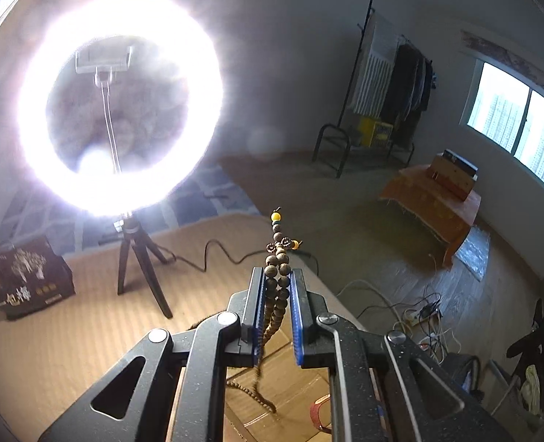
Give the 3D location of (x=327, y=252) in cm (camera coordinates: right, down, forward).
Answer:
(26.5, 14.9, 105.4)

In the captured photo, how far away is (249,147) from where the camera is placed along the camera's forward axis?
178.4cm

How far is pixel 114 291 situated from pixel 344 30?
2.288 m

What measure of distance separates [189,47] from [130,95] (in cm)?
8.0

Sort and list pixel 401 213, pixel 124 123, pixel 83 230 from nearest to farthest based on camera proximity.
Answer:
pixel 124 123 → pixel 83 230 → pixel 401 213

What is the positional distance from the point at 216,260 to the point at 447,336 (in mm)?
1051

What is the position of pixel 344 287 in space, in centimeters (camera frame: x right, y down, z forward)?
(30.6, 28.4, 89.0)

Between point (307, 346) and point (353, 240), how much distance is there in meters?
1.164

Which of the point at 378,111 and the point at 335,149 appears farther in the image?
the point at 335,149

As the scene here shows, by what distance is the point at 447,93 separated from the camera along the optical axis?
1.751 m

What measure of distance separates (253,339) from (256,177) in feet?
4.899

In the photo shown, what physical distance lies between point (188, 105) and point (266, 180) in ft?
4.297

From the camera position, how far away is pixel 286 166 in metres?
1.738

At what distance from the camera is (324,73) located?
162.7 centimetres

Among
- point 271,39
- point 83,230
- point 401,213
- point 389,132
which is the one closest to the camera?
point 83,230

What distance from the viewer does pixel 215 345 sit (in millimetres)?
64

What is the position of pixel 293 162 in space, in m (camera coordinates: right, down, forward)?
(0.178, -0.489, 1.835)

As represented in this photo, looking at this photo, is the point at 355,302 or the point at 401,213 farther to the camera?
the point at 401,213

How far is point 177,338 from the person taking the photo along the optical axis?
0.070 metres

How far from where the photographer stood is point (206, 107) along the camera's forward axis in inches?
8.77

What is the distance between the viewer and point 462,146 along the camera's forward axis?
184.6cm

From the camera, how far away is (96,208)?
0.769ft

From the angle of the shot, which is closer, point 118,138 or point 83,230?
point 118,138
